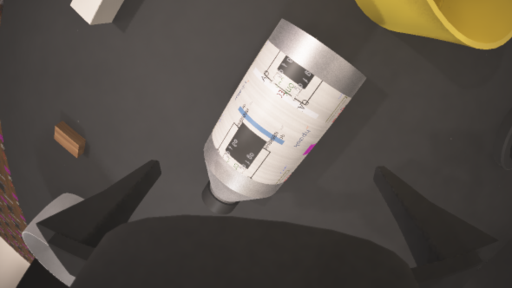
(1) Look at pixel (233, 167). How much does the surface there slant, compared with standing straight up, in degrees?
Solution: 71
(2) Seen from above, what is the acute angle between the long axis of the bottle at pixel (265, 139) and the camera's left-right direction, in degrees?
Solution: 59
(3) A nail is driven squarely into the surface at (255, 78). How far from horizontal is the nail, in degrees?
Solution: 33
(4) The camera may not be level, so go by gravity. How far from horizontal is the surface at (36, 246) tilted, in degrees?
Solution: 89
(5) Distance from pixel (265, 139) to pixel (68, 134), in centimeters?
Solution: 22.4
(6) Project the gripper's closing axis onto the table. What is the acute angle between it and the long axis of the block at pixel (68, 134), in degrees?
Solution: 34
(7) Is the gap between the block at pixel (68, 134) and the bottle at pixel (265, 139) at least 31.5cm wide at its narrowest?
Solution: No.
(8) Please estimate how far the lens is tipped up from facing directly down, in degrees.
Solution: 30
